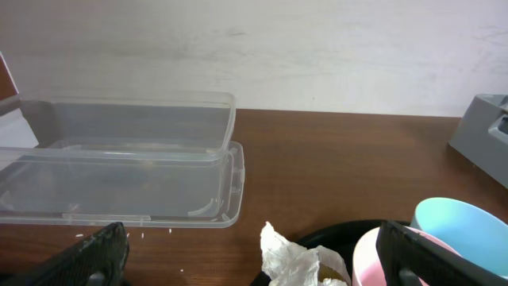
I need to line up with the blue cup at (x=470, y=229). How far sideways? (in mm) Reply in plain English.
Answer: Measured left/right from the fingertips, the blue cup at (x=470, y=229) sits 200 millimeters right.
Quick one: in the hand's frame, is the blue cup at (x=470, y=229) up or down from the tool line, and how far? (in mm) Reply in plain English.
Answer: In the gripper frame, the vertical correction needed to align with the blue cup at (x=470, y=229) is 103 millimeters down.
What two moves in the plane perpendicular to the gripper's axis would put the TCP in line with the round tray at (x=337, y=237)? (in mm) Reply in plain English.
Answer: Aligning the claw with the round tray at (x=337, y=237) in the end effector's frame takes 95 millimeters right and 152 millimeters down.
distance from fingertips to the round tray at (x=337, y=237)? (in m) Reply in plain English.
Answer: The gap from the gripper tips to the round tray at (x=337, y=237) is around 0.231 meters.
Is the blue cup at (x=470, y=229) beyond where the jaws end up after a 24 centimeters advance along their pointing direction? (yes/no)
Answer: no
